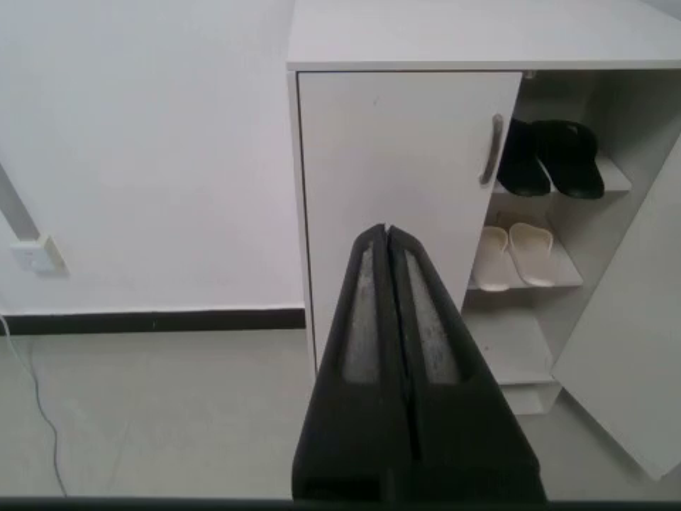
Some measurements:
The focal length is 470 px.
What's the depth of the spot at 595,281 in this frame? Answer: Roughly 792 mm
What's the depth of the spot at 125,195 in this frame? Answer: Roughly 900 mm
What's the depth of the spot at 632,273 in this frame? Answer: Roughly 699 mm
What's the depth of the spot at 256,212 in this frame? Answer: Roughly 943 mm
What's the depth of the spot at 433,56 in this frame? Answer: Roughly 481 mm
What's the depth of the spot at 266,246 in this frame? Answer: Roughly 1003 mm
Find the distance between the spot at 125,195 and the spot at 266,246. Answer: Roughly 290 mm
